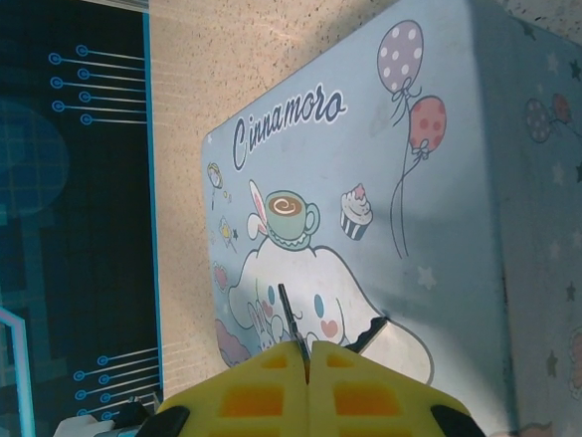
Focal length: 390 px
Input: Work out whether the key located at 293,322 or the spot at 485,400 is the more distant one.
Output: The farther one is the key located at 293,322.
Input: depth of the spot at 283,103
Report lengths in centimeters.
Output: I'd estimate 14.3cm.
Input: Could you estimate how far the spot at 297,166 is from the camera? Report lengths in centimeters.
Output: 13.7cm or so.
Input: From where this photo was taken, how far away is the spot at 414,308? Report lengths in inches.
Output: Somewhere near 3.8in.
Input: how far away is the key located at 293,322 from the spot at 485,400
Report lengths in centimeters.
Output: Around 7.6cm.
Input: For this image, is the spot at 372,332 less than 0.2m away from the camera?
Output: Yes.
